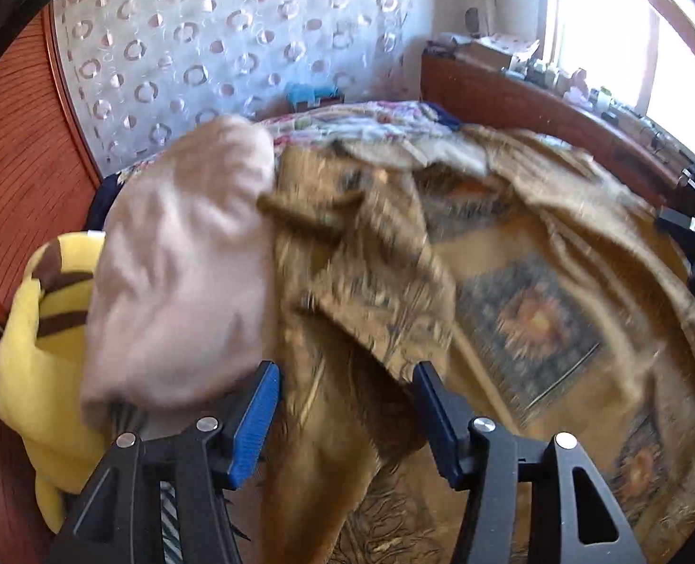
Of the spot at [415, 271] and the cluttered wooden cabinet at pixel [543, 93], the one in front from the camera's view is the spot at [415, 271].
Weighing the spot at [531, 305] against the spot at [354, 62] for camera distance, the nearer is the spot at [531, 305].
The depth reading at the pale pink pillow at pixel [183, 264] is 0.156 metres.
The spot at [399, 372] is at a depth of 0.115 metres.
